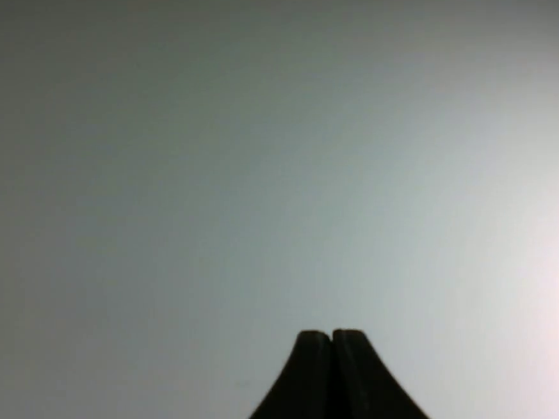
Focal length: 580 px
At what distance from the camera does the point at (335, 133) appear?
Relative to the camera, the point at (335, 133) sits at a depth of 46.8 centimetres.
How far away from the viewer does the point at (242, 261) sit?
The point at (242, 261) appears at a camera distance of 42.8 centimetres.
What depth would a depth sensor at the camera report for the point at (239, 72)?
Seen from the camera, the point at (239, 72) lies at a depth of 48.0 centimetres.
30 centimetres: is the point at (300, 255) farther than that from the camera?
yep
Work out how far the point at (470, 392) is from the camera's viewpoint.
The distance between the lens and the point at (470, 392) is 41.0 centimetres.
